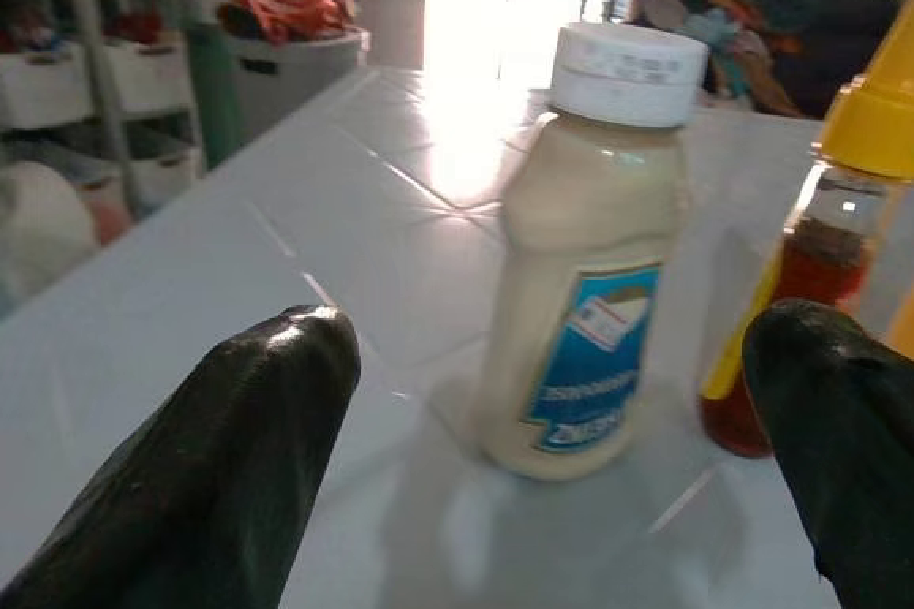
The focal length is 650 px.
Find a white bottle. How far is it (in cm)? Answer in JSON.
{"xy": [595, 206], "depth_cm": 16.5}
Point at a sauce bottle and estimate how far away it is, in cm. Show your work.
Pixel: (887, 116)
Endpoints: (797, 199), (880, 238)
Apparent span = sqrt((880 - 797)^2 + (238 - 199)^2) = 92 px
Actual span: about 2.8 cm
Depth = focal length * actual span / apparent span = 650 * 2.8 / 92 = 19.8 cm
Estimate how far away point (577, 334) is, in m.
0.181
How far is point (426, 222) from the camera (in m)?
0.398
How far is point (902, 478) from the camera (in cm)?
6.6
